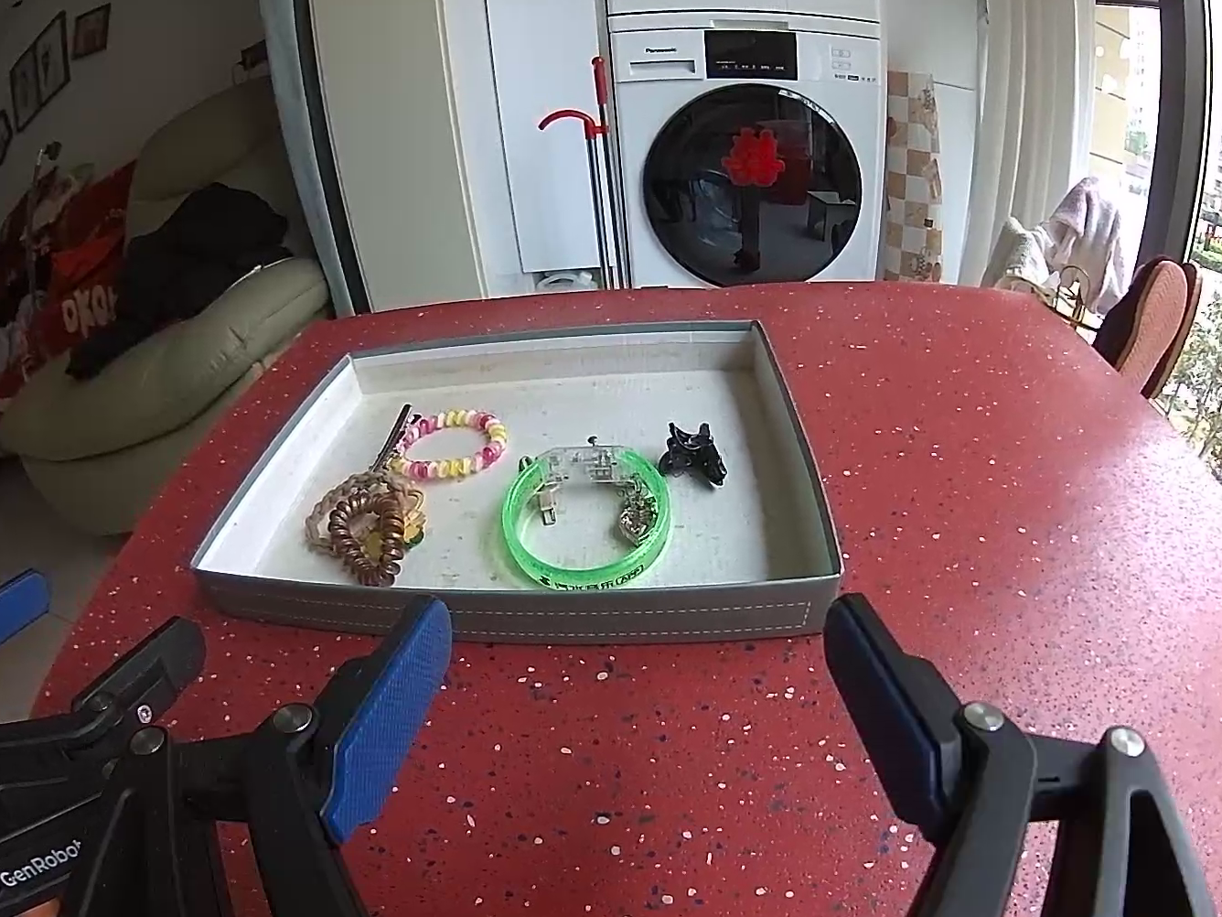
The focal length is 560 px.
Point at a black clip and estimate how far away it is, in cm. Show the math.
Location: (694, 455)
Opposite edges: (666, 444), (721, 458)
Size in pixels = sqrt((721 - 666)**2 + (458 - 444)**2) = 57 px
Physical size ~ 2.9 cm
Depth = focal length * physical size / size in pixels = 560 * 2.9 / 57 = 28.5 cm
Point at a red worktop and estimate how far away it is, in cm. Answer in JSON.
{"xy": [971, 471], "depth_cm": 27.1}
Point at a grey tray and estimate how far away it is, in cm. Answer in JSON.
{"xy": [505, 618], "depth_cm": 20.1}
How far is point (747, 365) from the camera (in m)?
0.36
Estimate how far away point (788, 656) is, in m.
0.20
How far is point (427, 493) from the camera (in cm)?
28.6
